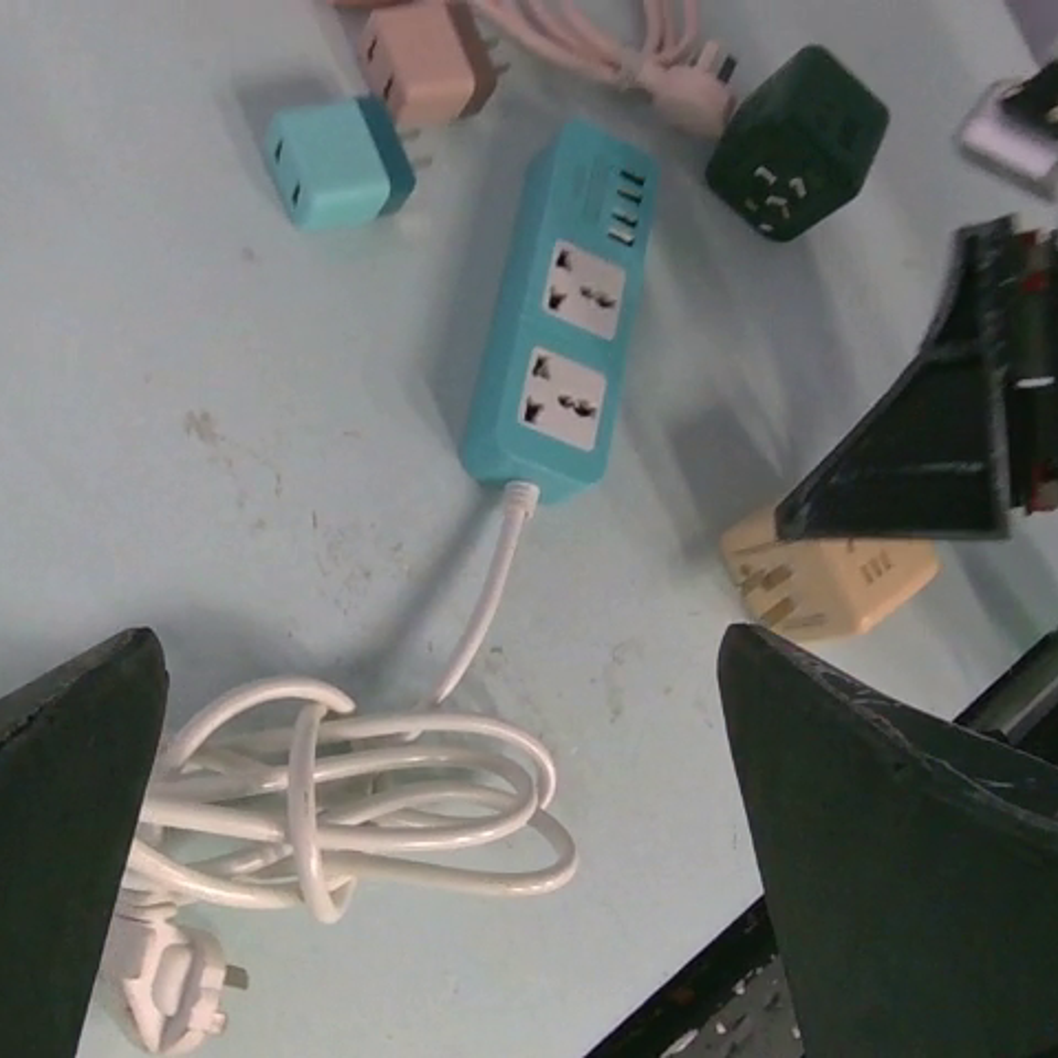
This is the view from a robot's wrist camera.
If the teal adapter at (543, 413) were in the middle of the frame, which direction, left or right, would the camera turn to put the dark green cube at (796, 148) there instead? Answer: right
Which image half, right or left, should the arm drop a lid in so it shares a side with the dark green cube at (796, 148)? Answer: right
